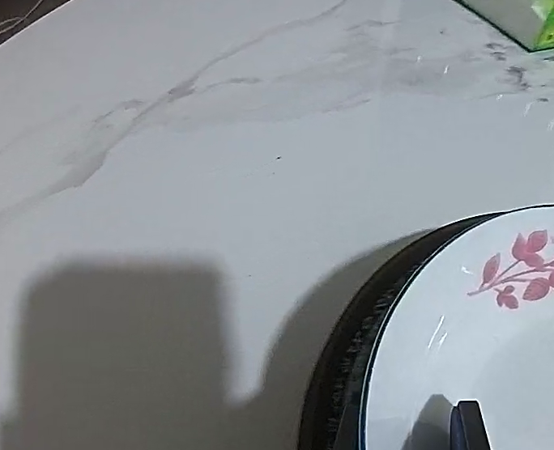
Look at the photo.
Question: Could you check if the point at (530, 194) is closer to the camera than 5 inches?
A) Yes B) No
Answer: B

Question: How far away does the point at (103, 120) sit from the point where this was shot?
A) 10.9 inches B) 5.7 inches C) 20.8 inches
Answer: A

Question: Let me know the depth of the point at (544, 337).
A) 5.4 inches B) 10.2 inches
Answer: A

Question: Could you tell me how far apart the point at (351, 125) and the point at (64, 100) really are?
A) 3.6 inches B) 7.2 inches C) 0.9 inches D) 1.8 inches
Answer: B

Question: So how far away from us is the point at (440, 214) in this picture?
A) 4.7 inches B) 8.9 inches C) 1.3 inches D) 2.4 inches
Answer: B

